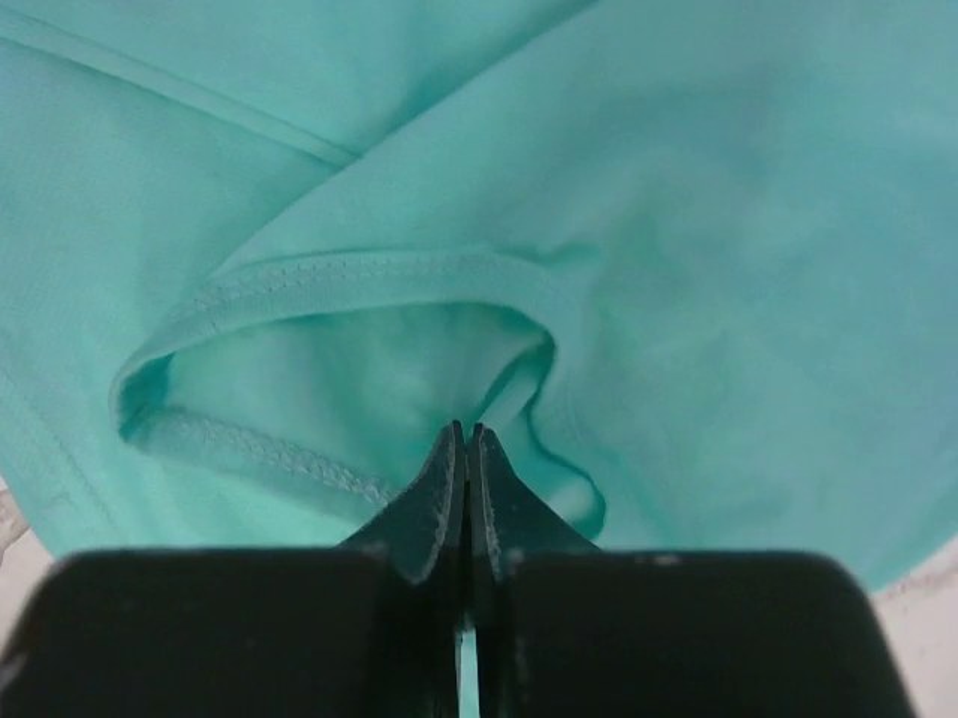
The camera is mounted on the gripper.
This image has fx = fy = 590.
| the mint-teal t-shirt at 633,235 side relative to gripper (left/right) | right |
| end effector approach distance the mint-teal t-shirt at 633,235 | 4.8 centimeters |
